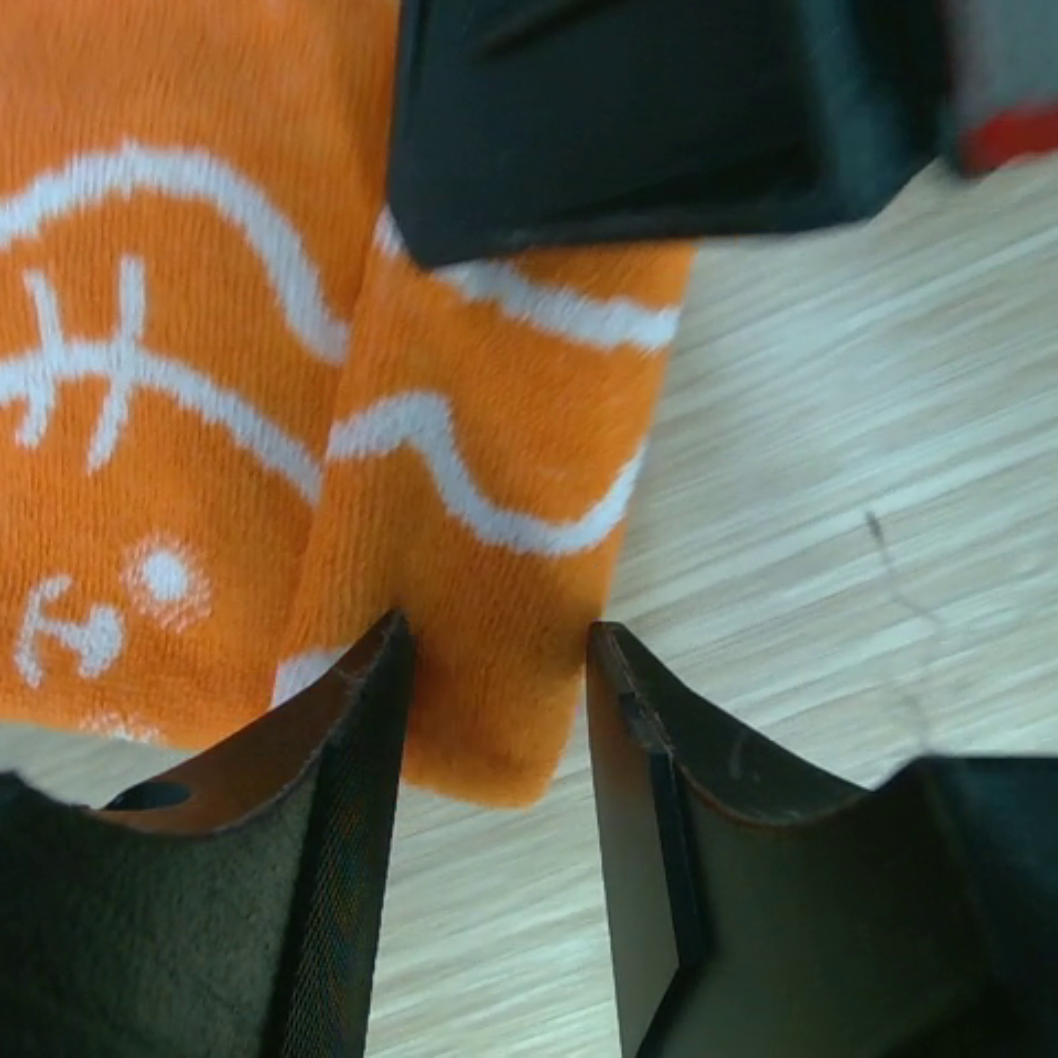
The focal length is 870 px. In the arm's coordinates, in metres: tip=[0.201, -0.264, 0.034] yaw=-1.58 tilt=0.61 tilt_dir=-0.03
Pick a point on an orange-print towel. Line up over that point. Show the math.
Orange-print towel: pixel (157, 424)
Where the gripper would land: (505, 636)
Gap right in the picture ≈ -0.057 m
Gap up in the picture ≈ 0.036 m
Picture right, in the arm's axes = (cos(yaw), sin(yaw)) = (cos(-1.58), sin(-1.58)) = (-0.009, -1.000)
Picture up, in the arm's axes = (-sin(yaw), cos(yaw)) = (1.000, -0.009)
Move = gap right · picture right + gap up · picture up = -0.057 · (-0.009, -1.000) + 0.036 · (1.000, -0.009) = (0.037, 0.057) m
Goal = tip + move = (0.201, -0.264) + (0.037, 0.057) = (0.238, -0.207) m
Length of the move = √(0.037² + 0.057²) = 0.068 m
Lined up to begin with (within 0.02 m)? 0.068 ≥ 0.02, so no
